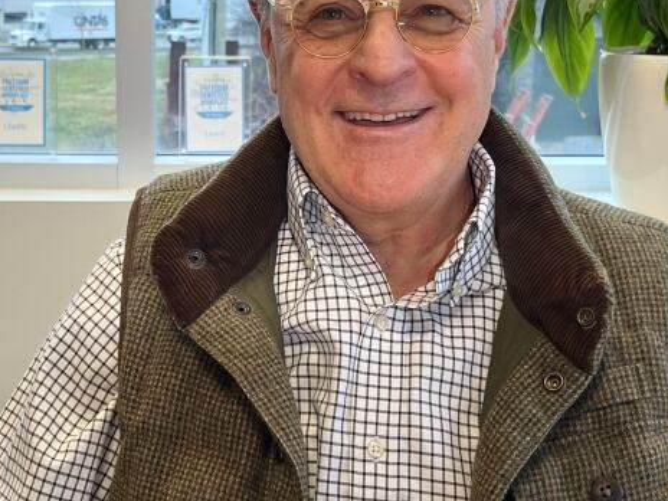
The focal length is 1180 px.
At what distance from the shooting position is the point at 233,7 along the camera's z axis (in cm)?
274

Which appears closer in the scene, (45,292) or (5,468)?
(5,468)

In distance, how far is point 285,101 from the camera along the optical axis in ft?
4.65

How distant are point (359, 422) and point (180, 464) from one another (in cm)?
21

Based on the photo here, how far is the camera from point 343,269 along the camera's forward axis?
142cm

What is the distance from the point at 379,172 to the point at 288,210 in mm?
158

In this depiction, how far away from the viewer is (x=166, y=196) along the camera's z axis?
58.7 inches

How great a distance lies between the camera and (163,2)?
2714 mm

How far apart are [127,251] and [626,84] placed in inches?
47.8

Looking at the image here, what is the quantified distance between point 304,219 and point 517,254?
0.26 meters

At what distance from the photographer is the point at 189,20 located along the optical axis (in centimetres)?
273

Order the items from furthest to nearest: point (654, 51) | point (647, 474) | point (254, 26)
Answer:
point (254, 26) > point (654, 51) > point (647, 474)

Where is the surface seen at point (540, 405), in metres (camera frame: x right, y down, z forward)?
(0.22, 0.17, 1.28)

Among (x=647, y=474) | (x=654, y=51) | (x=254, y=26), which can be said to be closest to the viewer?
(x=647, y=474)

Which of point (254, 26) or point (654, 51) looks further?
point (254, 26)

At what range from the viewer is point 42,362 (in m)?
1.40

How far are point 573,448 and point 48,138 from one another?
1721 millimetres

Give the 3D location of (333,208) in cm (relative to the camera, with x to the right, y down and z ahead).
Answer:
(0, -5, 143)

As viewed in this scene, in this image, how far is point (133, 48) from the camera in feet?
8.49

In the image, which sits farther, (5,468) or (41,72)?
(41,72)

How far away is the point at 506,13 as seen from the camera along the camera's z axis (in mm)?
1482

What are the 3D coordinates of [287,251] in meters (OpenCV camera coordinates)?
(-0.06, 0.00, 1.45)

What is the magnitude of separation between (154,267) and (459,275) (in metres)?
0.36
